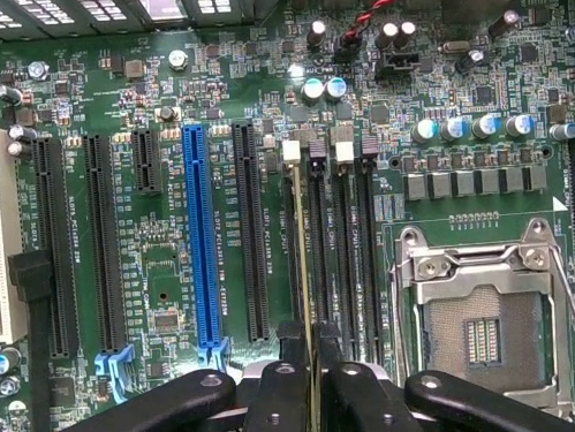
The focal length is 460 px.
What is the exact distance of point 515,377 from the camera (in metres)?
0.20

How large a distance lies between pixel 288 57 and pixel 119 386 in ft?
0.50

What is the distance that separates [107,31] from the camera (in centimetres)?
18.5

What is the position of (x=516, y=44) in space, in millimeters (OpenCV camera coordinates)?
(99, -74, 194)

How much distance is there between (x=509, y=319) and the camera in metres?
0.20

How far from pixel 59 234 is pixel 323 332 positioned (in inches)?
4.60

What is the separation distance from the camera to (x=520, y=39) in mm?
194

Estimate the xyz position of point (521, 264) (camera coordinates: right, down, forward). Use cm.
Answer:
(10.0, 2.1, 19.6)

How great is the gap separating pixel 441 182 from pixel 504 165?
3.1 cm

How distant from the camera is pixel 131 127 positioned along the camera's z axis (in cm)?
18.8

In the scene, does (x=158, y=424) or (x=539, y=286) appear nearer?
(x=158, y=424)

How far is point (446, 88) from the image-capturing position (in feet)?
0.63

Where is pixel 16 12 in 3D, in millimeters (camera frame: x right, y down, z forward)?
(-99, -74, 159)

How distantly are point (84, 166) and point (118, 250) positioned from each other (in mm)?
38

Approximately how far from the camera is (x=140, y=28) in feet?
0.60

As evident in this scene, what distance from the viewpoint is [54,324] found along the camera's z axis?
18.4 centimetres

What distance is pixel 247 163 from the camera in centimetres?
18.8

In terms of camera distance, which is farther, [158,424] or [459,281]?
[459,281]

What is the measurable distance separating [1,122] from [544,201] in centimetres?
23.4

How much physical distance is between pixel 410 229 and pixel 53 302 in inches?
5.93
